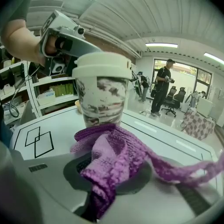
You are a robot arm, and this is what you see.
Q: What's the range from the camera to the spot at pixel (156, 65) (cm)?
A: roughly 366.3 cm
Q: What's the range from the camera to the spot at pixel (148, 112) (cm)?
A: roughly 250.5 cm
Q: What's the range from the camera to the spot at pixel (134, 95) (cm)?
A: roughly 402.4 cm
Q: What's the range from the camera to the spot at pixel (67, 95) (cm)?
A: roughly 146.9 cm
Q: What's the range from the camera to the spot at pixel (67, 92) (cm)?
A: roughly 149.7 cm
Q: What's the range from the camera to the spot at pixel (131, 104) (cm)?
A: roughly 319.2 cm
